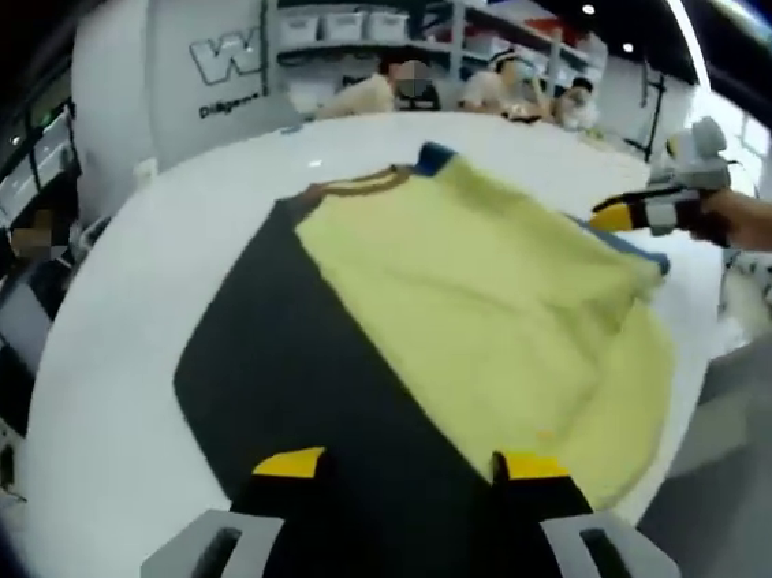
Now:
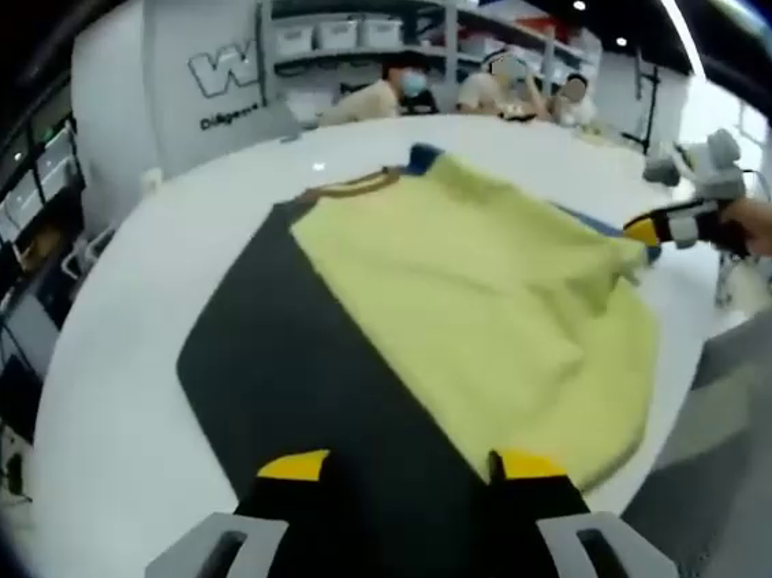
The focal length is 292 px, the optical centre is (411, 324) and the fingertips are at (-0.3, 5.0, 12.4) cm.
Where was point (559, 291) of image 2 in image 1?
[576, 310]
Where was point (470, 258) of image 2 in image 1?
[486, 270]
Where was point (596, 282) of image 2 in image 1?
[612, 302]
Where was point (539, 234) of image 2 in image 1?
[556, 249]
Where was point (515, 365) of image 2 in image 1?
[532, 385]
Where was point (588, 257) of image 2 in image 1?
[605, 276]
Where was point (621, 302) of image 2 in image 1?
[635, 322]
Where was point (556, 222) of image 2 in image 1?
[573, 236]
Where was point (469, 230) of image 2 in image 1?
[483, 238]
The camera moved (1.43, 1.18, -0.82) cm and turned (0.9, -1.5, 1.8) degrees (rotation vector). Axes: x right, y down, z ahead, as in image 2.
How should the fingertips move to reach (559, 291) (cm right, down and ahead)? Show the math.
In image 1: (576, 310)
Lens distortion: too large to triangulate
Depth by eye ≈ 19.2 cm
Right of the camera ≈ 10.8 cm
Down from the camera ≈ -2.4 cm
From the fingertips = (right, down, depth) - fingertips = (10.8, -2.4, 19.2) - (-0.3, 5.0, 12.4) = (11.1, -7.4, 6.8) cm
If I closed now, would that point be between the fingertips? no
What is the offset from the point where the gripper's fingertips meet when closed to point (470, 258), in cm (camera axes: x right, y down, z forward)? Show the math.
In image 1: (486, 270)
Lens distortion: small
With the camera's turn undone = (486, 270) rotated by (-0.9, 1.5, -1.8) degrees = (492, 272)
Shift in x = 492 - 470 = 22 px
Pixels from centre = 492 - 411 = 81 px
Depth = (focal length · move right - pixels from centre · move ahead) / shift = (292 · 1.43 - 81 · (-0.82)) / 22 = (417.56 - (-66.42)) / 22 = 483.98 / 22 = 22.0 cm
Right of the camera ≈ 4.6 cm
Down from the camera ≈ -5.1 cm
From the fingertips = (right, down, depth) - fingertips = (4.6, -5.1, 22.0) - (-0.3, 5.0, 12.4) = (4.9, -10.1, 9.6) cm
If I closed now, would that point be between the fingertips? no
